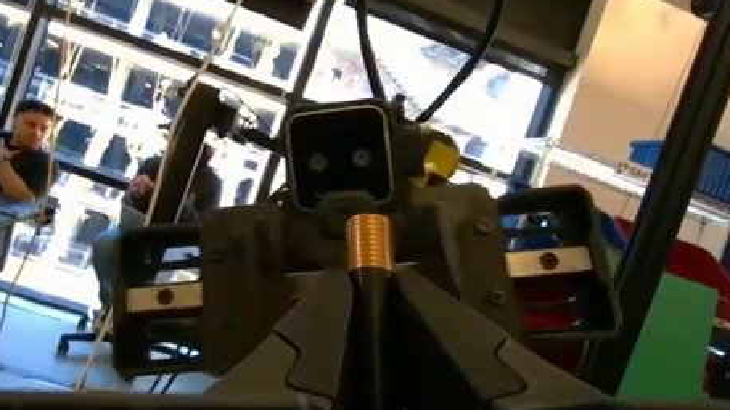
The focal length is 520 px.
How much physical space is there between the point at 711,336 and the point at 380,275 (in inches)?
109.60

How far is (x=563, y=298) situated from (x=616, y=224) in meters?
2.40

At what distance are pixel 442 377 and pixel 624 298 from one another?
1.886ft

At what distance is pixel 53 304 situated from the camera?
2.82 meters

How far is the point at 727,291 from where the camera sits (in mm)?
2401

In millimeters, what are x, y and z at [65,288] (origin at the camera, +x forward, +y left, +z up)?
(2892, 1765, -494)

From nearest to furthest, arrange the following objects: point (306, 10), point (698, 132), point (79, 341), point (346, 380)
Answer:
point (346, 380) → point (698, 132) → point (79, 341) → point (306, 10)

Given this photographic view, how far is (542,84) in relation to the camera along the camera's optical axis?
3355 mm

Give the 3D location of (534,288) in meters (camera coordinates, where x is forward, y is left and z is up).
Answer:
(0.203, -0.063, -0.031)

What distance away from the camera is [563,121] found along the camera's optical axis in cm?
308.2

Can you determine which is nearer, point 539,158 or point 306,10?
point 539,158

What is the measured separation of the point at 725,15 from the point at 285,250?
602 millimetres

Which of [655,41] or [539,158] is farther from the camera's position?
[655,41]

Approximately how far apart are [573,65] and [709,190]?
122.2 centimetres

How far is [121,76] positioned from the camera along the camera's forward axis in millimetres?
2863

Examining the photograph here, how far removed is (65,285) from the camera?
2.89 m

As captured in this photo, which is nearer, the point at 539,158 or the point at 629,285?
the point at 629,285

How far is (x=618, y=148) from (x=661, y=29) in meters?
0.72

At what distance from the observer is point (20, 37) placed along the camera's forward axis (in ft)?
8.79

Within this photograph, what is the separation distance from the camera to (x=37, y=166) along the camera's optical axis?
218.7 centimetres

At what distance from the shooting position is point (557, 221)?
212mm

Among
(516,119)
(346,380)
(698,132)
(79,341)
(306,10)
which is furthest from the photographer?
(516,119)

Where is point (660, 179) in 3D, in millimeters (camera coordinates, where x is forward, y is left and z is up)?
(584, -310, 27)
